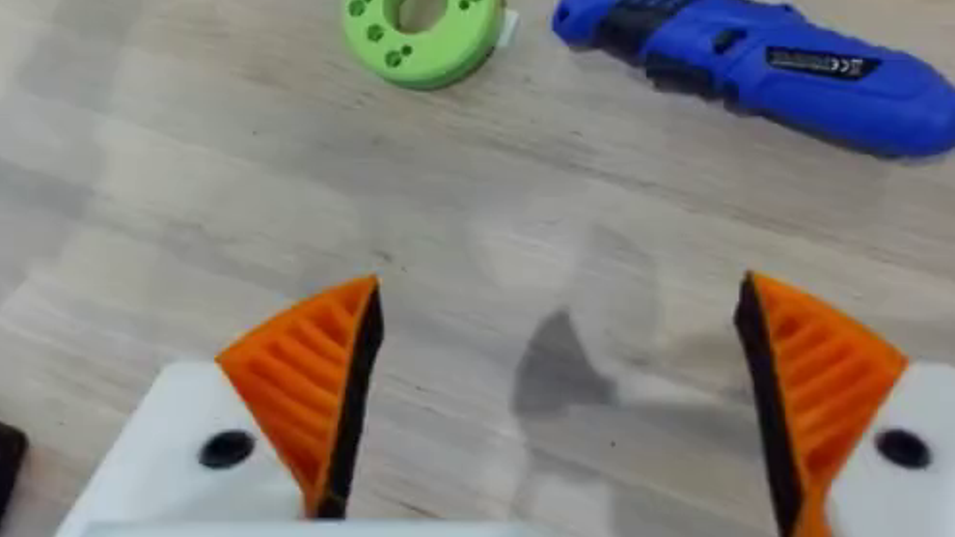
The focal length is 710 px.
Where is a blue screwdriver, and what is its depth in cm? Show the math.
Location: (734, 49)
Edges: (772, 118), (804, 15)
Apparent span = √((804 − 772)² + (118 − 15)²) = 108 px
Real span ≈ 5.1 cm
Depth = focal length × real span ÷ apparent span = 710 × 5.1 ÷ 108 = 33.5 cm
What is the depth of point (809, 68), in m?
0.329
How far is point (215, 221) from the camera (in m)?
0.419
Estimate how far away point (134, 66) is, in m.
0.437
